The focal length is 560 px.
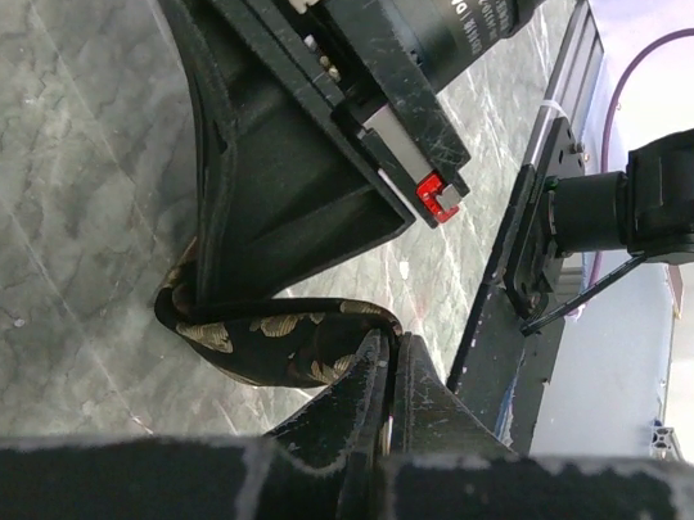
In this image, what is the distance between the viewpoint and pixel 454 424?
0.272 ft

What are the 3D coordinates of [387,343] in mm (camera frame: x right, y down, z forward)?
(10, 20, 132)

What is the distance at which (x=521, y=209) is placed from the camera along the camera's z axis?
0.419 m

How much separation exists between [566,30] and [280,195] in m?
0.500

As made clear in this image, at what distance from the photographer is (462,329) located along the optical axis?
0.347 metres

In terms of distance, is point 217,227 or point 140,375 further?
point 140,375

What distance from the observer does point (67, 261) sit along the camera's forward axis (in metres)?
0.179

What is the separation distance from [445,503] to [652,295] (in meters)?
0.840

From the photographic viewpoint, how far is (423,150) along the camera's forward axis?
0.151 metres

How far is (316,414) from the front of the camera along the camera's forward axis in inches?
3.53

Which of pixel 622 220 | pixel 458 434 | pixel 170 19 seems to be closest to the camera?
pixel 458 434

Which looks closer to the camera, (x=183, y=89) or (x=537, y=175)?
(x=183, y=89)

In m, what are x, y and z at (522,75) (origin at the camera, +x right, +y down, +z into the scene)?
(0.144, -0.152, 0.444)

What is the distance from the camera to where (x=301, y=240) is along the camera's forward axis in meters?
0.187

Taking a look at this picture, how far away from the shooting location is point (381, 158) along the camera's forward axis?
5.84 inches

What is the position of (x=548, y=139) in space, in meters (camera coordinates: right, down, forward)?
(0.175, -0.105, 0.467)

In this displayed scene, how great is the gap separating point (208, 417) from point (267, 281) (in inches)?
2.31

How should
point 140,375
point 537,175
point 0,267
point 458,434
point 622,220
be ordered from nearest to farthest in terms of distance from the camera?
point 458,434
point 0,267
point 140,375
point 622,220
point 537,175

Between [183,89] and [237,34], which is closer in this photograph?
[237,34]

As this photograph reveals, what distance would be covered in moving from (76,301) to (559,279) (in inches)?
14.74

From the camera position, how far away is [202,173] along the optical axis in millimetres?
171

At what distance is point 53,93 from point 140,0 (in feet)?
0.159

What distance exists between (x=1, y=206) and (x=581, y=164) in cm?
47.6
